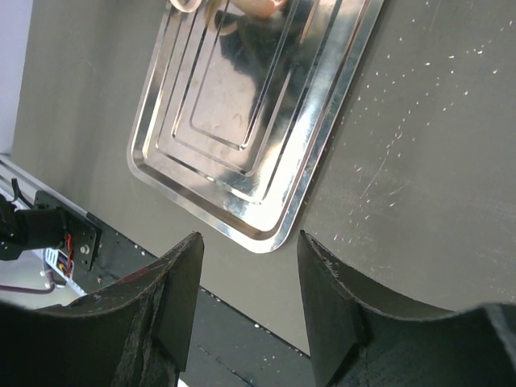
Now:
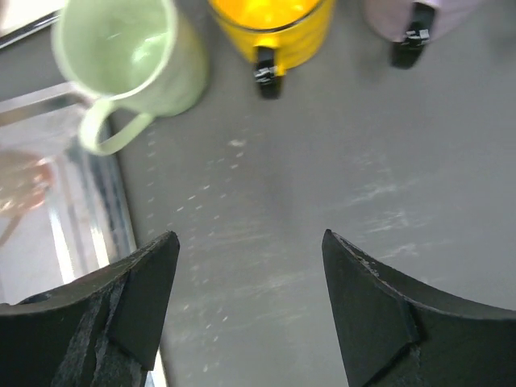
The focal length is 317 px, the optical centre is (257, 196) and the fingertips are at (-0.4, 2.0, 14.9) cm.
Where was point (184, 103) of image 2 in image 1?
out of view
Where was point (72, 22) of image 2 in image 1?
out of view
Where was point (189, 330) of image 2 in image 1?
[346, 192]
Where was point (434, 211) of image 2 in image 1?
out of view
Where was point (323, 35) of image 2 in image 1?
out of view
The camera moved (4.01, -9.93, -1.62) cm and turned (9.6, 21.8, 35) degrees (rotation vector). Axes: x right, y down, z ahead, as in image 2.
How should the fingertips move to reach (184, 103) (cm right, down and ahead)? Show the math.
In image 1: out of view, so can't triangulate
Depth ~ 26.9 cm
Right of the camera = (x - centre x) * depth / focal length = (184 - 257) * 26.9 / 317 = -6.2 cm
Down from the camera = (y - centre y) * depth / focal length = (103 - 196) * 26.9 / 317 = -7.9 cm
From the fingertips = (right, down, depth) - fingertips = (-6.2, -7.9, 26.9) - (-0.4, 2.0, 14.9) = (-5.8, -9.9, 12.0) cm
Between the fingers? no
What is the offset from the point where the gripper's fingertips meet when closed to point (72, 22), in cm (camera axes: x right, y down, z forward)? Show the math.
In image 1: out of view, so can't triangulate
Depth ~ 21.6 cm
Right of the camera ~ -12.9 cm
Down from the camera ~ -12.0 cm
From the fingertips = (right, down, depth) - fingertips = (-12.9, -12.0, 21.6) - (-0.4, 2.0, 14.9) = (-12.5, -14.0, 6.7) cm
Between the fingers? no
